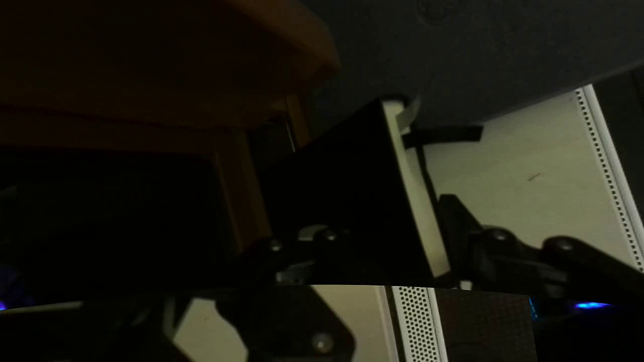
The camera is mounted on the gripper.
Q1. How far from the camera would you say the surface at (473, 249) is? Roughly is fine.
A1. 0.13 m.

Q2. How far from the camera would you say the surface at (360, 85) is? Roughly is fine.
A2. 0.23 m.

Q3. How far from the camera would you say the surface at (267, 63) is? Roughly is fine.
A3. 0.16 m.

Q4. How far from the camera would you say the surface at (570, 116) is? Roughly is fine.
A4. 0.19 m.

